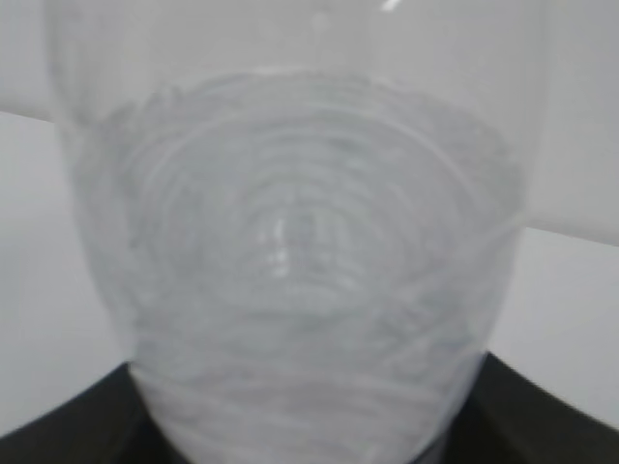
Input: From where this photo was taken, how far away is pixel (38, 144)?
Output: 51.7 cm, roughly.
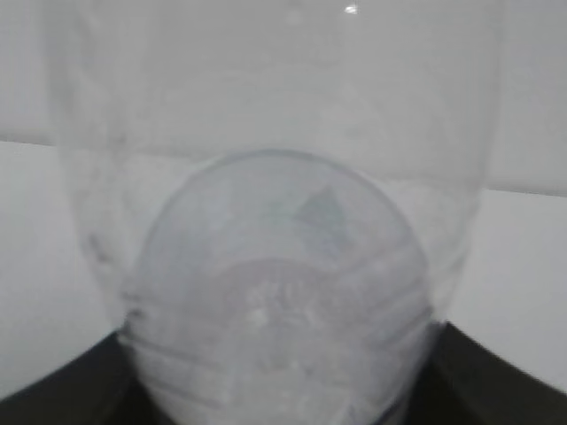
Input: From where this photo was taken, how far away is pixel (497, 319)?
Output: 32.1 cm, roughly.
